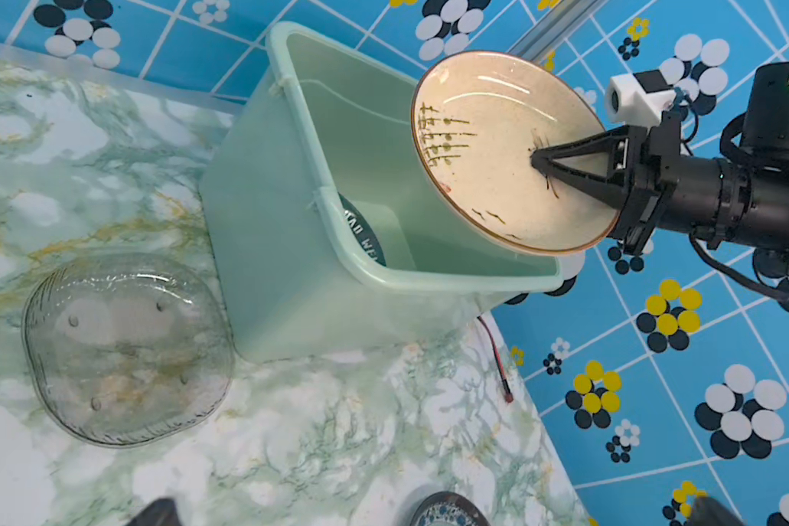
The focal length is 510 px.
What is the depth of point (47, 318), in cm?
38.2
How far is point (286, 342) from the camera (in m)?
0.462
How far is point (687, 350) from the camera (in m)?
0.731
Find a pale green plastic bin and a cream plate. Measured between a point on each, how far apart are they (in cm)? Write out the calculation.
Pale green plastic bin: pixel (284, 164), depth: about 42.5 cm
Cream plate: pixel (493, 110), depth: about 43.6 cm
Difference in the image plane: about 17.9 cm
Depth difference = 43.6 - 42.5 = 1.1 cm
Total distance = sqrt(difference in the image plane^2 + depth difference^2) = sqrt(17.9^2 + 1.1^2) = 17.9 cm
